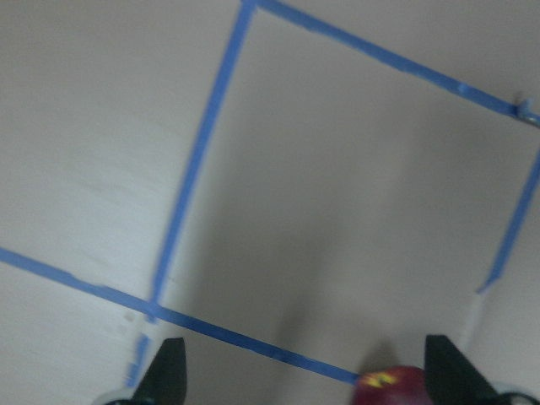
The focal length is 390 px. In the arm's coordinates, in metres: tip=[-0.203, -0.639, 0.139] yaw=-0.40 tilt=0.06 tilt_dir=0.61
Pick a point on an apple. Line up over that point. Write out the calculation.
Apple: at (396, 386)
Spot straight below the gripper: (283, 265)
Error right in the picture ~ 0.090 m
Error up in the picture ~ -0.099 m
Picture right, in the arm's axes = (cos(yaw), sin(yaw)) = (cos(-0.40), sin(-0.40)) = (0.921, -0.389)
Picture up, in the arm's axes = (-sin(yaw), cos(yaw)) = (0.389, 0.921)
Move = error right * picture right + error up * picture up = 0.090 * (0.921, -0.389) + (-0.099) * (0.389, 0.921) = (0.044, -0.126) m
Goal = tip + move = (-0.203, -0.639) + (0.044, -0.126) = (-0.159, -0.765) m
Distance to move = sqrt(0.044**2 + (-0.126)**2) = 0.133 m
Lined up before the move (within 0.02 m)? 0.133 >= 0.02, so no
